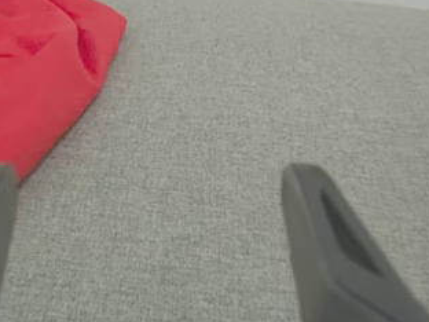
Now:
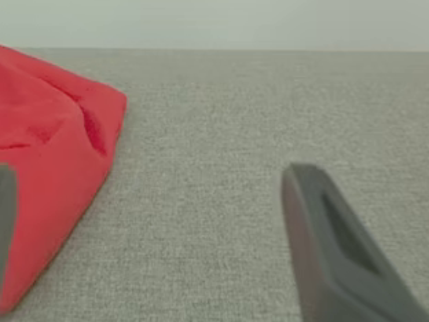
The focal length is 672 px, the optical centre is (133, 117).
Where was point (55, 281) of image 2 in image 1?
[27, 199]
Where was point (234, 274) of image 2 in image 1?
[219, 211]
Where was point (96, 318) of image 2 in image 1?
[67, 241]
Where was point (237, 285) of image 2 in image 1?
[220, 223]
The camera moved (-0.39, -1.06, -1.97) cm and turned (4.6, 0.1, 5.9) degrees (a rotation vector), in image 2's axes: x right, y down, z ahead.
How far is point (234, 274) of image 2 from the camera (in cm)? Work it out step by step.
Same point in image 1: (219, 211)
Lens distortion: small
Without the rotation = (219, 211) rotated by (-4.6, -0.1, -5.9) degrees = (231, 257)
Shift in y = 257 − 274 = -17 px
Pixels from centre = 257 − 117 = 140 px
Depth = (focal length × move down − pixels from centre × move ahead) ÷ shift = (672 × (-1.06) − 140 × (-1.97)) ÷ (-17) = (-712.32 − (-275.8)) ÷ (-17) = -436.52 ÷ (-17) = 25.7 cm
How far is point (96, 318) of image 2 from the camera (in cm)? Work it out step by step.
Same point in image 1: (67, 241)
Lens distortion: small
Without the rotation = (67, 241) rotated by (-4.6, -0.1, -5.9) degrees = (81, 304)
Shift in x = 81 − 96 = -15 px
Pixels from centre = 81 − 133 = -52 px
Depth = (focal length × move right − pixels from centre × move ahead) ÷ shift = (672 × (-0.39) − (-52) × (-1.97)) ÷ (-15) = (-262.08 − 102.44) ÷ (-15) = -364.52 ÷ (-15) = 24.3 cm
